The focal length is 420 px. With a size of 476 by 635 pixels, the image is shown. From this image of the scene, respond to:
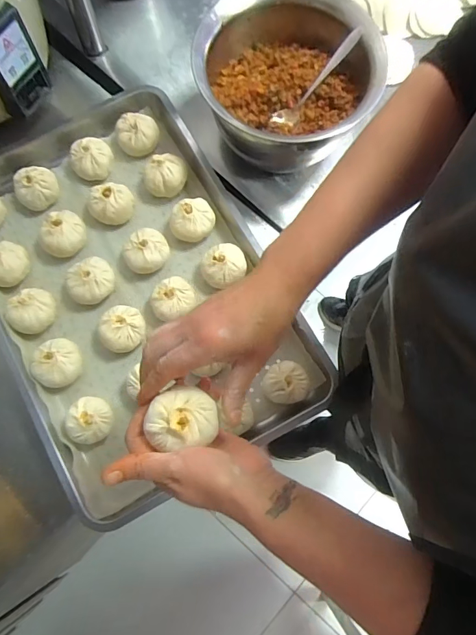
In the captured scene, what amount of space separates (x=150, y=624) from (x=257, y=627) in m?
0.331

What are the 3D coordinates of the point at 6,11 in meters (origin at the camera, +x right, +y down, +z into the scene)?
(-0.305, -0.396, 0.602)

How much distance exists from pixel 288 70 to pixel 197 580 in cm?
133.0

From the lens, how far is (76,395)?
2.004 ft

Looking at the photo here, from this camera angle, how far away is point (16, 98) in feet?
2.278

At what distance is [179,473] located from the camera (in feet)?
1.060

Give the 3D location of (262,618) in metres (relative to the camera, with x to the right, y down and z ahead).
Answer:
(0.075, 0.943, 1.225)

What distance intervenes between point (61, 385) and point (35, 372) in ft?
0.122

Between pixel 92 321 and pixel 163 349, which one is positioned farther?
pixel 92 321

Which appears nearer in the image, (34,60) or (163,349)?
(163,349)

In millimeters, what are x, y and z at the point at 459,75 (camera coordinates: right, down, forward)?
(158, -171, 324)

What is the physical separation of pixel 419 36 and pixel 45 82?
0.642 m

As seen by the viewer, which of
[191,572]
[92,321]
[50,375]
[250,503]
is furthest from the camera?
[191,572]

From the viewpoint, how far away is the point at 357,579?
0.295 metres

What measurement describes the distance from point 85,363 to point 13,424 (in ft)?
0.449

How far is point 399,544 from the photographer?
12.76 inches

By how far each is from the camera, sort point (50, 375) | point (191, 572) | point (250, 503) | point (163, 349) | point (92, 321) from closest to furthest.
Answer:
point (250, 503) → point (163, 349) → point (50, 375) → point (92, 321) → point (191, 572)

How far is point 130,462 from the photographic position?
0.329 m

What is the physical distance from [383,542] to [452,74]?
1.172ft

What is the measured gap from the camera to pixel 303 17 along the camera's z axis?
0.678m

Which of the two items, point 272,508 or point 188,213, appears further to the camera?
point 188,213

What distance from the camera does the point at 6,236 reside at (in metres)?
0.676

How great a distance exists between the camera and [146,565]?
1213 mm
